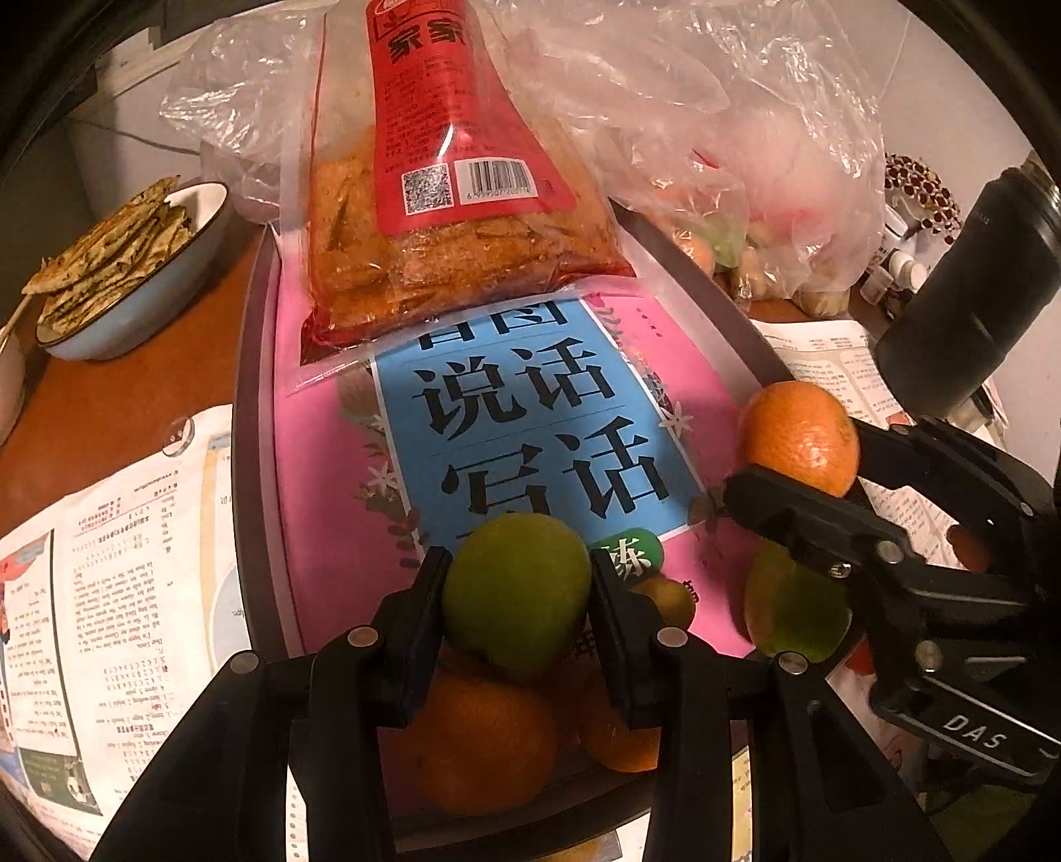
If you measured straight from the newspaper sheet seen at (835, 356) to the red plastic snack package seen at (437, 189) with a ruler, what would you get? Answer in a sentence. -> The 3D distance between the newspaper sheet seen at (835, 356) and the red plastic snack package seen at (437, 189) comes to 12 in.
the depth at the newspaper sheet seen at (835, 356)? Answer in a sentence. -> Relative to the camera, the newspaper sheet seen at (835, 356) sits at a depth of 10 in.
